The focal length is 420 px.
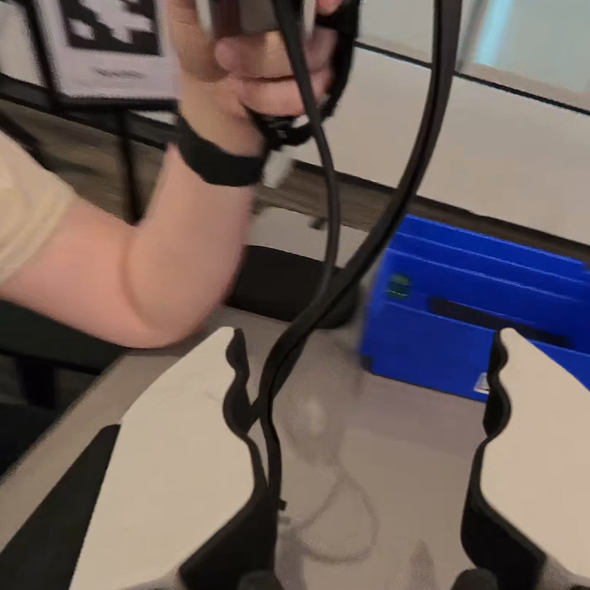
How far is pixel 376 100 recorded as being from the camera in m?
2.67

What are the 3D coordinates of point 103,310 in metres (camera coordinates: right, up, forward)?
(-0.161, -0.019, 0.413)

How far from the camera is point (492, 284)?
1.778ft

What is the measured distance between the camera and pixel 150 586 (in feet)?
0.20

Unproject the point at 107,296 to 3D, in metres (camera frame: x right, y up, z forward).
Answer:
(-0.156, -0.006, 0.409)

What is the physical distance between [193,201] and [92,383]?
44.72 inches

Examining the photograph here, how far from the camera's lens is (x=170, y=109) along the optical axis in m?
0.93

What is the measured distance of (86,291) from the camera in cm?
40.4

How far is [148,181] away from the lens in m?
2.48

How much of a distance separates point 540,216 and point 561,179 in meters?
0.25

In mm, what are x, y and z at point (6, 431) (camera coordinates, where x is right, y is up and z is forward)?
(-316, -161, 530)

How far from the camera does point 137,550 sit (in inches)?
2.57

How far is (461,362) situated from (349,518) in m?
0.18

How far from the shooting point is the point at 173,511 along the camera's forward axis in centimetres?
7.1

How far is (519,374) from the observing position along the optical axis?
9.3cm
